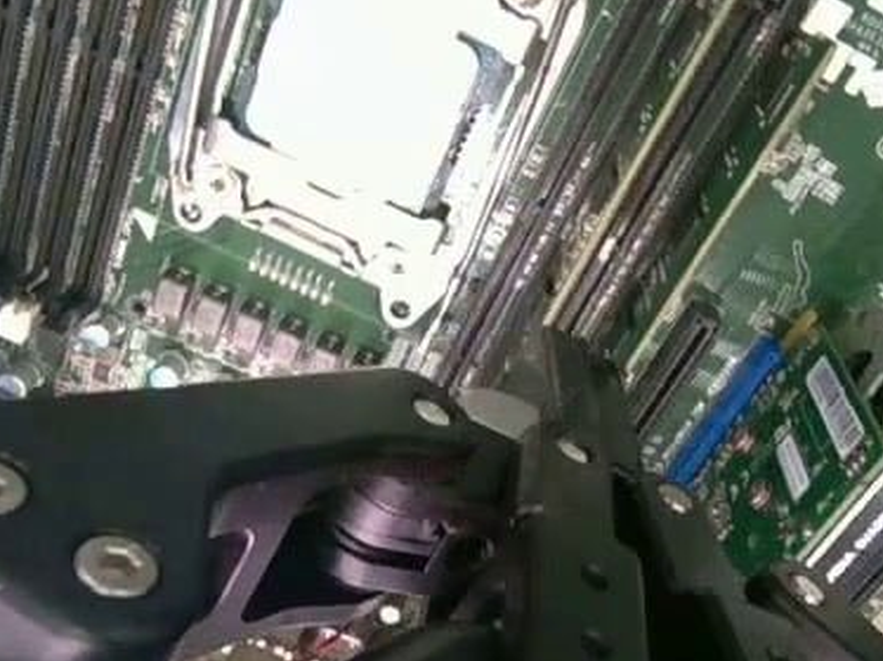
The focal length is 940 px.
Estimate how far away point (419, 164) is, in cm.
21.2
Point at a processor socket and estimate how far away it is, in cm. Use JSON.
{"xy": [381, 48], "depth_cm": 19.9}
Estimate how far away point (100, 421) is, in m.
0.084
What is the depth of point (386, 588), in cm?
10.8
